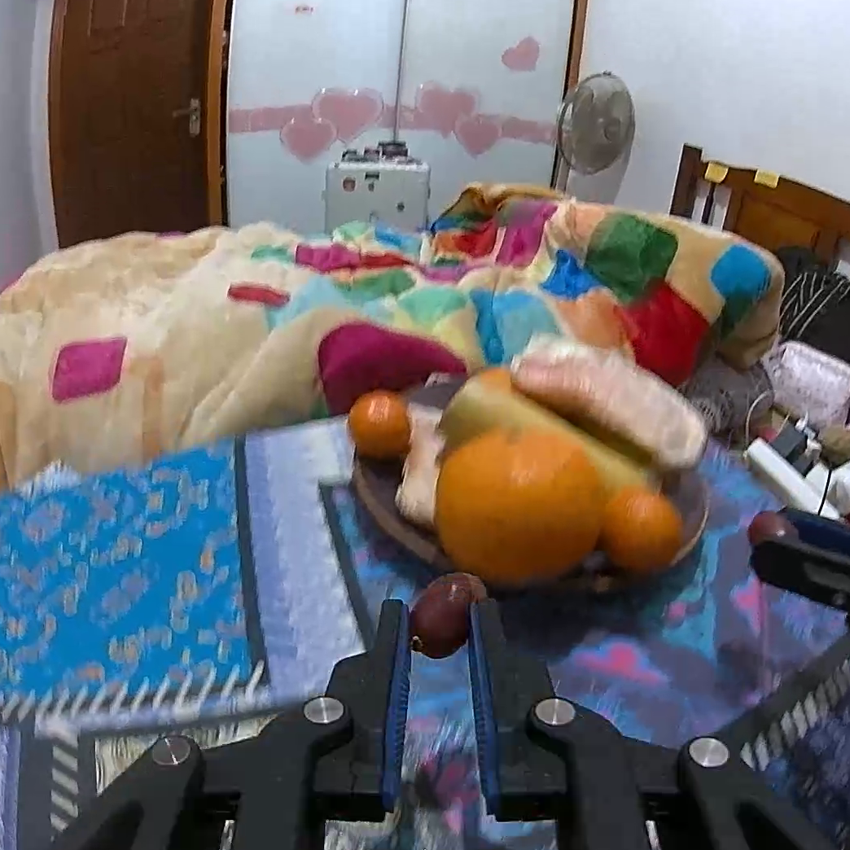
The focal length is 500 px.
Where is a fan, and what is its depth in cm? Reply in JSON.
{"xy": [596, 116], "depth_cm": 134.8}
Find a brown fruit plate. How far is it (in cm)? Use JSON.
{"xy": [374, 479], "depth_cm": 24.6}
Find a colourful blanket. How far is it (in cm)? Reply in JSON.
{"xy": [125, 351], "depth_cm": 44.1}
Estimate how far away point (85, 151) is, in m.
1.543
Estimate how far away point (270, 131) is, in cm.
147.8
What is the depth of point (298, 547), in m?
0.232
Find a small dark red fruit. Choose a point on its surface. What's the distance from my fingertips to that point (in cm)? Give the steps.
Where the fingertips would meet: at (440, 619), depth ≈ 13.1 cm
Small dark red fruit: at (438, 619), depth ≈ 11.8 cm
Ahead = object depth − fingertip depth = 11.8 − 13.1 = -1.3 cm
Right of the fingertips ≈ -0.1 cm
Down from the fingertips ≈ -0.3 cm
Total distance = √(ahead² + right² + down²) = √((-1.3)² + (-0.1)² + (-0.3)²) = 1.3 cm
